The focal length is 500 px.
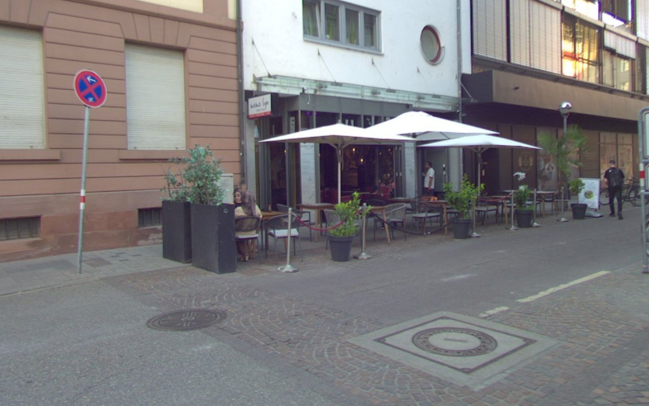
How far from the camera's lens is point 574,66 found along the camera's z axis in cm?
2233

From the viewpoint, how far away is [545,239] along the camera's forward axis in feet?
34.2

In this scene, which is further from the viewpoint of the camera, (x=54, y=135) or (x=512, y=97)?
(x=512, y=97)

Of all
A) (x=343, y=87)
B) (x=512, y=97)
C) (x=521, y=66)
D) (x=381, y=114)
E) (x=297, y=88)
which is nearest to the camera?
(x=297, y=88)

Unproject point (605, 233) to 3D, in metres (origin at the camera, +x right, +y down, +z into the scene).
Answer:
(6.42, 0.68, 11.16)

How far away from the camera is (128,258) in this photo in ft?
29.5

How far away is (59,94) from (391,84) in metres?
9.00

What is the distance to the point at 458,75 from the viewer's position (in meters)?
16.8

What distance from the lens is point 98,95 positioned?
318 inches

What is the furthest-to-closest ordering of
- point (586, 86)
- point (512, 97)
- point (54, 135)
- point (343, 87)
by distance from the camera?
point (586, 86)
point (512, 97)
point (343, 87)
point (54, 135)

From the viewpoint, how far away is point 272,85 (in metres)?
12.2

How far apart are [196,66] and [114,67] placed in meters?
1.71

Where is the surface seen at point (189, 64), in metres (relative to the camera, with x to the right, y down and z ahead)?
(-2.94, -2.92, 10.77)

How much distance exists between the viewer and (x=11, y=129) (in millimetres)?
8992

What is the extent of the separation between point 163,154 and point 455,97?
10.4 meters

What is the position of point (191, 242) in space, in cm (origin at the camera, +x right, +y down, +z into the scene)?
(-217, 62, 826)

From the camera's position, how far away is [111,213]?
9.87 metres

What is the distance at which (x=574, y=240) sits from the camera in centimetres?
1003

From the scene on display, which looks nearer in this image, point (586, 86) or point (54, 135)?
point (54, 135)

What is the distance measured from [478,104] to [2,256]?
14159 millimetres

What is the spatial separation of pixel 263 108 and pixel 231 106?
0.88 metres

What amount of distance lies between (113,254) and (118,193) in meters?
1.21
